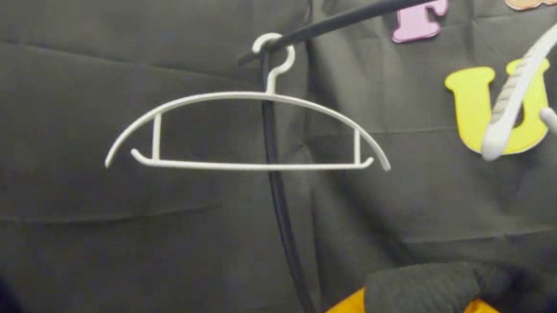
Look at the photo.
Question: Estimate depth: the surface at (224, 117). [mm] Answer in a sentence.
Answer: The distance from the camera to the surface at (224, 117) comes out to 890 mm.

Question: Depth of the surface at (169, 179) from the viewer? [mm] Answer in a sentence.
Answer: Seen from the camera, the surface at (169, 179) lies at a depth of 761 mm.

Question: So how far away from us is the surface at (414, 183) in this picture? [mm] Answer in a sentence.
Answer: Along the camera's viewing axis, the surface at (414, 183) is 811 mm out.

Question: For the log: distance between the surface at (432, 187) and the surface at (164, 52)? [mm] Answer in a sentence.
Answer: A string stretched from the surface at (432, 187) to the surface at (164, 52) would measure 857 mm.

